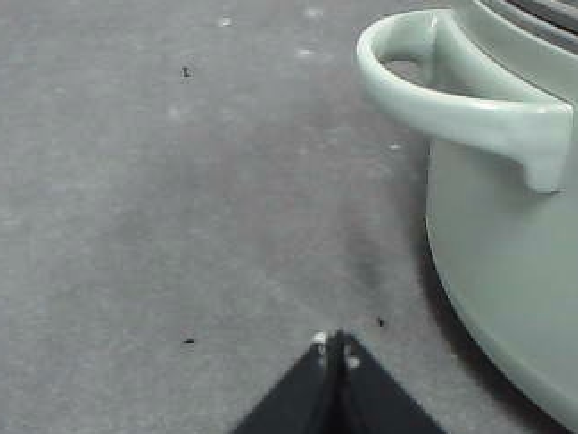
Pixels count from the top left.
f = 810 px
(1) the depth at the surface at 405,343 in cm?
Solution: 30.3 cm
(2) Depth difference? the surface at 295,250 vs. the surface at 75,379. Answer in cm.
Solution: 5.2 cm
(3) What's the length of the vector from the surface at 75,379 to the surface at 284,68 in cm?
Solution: 27.1 cm
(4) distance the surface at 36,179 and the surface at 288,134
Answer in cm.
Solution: 13.2 cm
